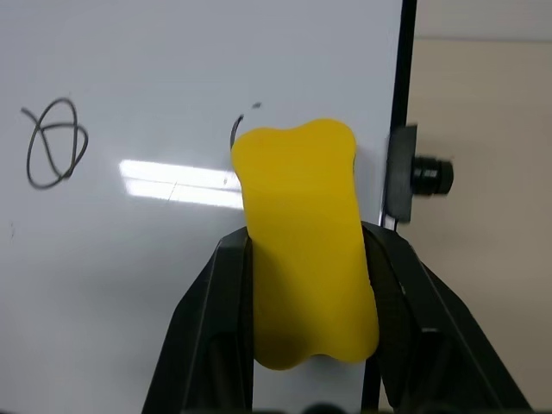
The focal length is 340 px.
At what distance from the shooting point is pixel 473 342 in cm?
6.0

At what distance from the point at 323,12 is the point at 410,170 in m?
0.072

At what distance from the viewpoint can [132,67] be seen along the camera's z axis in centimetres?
14.1

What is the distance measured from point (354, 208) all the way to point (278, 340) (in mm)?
39

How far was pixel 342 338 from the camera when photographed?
8.3 cm

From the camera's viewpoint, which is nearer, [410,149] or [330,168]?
[330,168]

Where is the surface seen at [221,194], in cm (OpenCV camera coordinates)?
(-1.9, -0.5, 12.8)

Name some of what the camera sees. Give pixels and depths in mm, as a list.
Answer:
- black knob (429, 172): 119 mm

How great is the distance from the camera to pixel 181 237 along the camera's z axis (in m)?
0.127

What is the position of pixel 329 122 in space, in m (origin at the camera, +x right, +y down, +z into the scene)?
(0.017, -0.025, 0.101)

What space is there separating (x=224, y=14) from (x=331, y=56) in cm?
4.8

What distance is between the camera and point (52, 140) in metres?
0.142

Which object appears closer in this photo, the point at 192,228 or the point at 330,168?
the point at 330,168

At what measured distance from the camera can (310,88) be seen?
12.9 cm

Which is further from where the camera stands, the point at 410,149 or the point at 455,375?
the point at 410,149

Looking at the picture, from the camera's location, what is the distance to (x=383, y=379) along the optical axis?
0.078m

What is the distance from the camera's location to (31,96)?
5.76 inches
